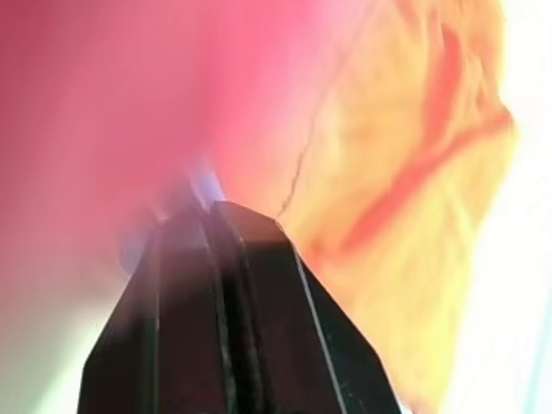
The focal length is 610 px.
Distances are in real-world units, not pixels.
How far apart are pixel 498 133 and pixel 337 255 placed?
10.5cm

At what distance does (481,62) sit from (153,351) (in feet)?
0.673

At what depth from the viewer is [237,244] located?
0.242ft

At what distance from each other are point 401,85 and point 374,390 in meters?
0.133

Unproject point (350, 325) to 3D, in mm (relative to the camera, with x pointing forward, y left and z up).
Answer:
(79, -9, -15)

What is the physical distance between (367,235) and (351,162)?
0.77 inches

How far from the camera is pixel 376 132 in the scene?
17.6cm

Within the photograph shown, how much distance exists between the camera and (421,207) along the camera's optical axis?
0.631 ft

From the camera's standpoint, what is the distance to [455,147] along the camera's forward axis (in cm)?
20.1

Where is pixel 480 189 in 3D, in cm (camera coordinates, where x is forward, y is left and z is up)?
(21.7, -6.8, 0.6)

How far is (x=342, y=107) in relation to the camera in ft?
0.553

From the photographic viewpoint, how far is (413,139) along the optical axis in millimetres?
186

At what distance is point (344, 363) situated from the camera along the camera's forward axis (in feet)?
0.230

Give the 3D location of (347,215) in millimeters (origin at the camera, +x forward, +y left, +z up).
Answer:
(160, -18, -2)

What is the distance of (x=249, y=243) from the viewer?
7.2 centimetres

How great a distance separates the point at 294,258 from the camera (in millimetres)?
73
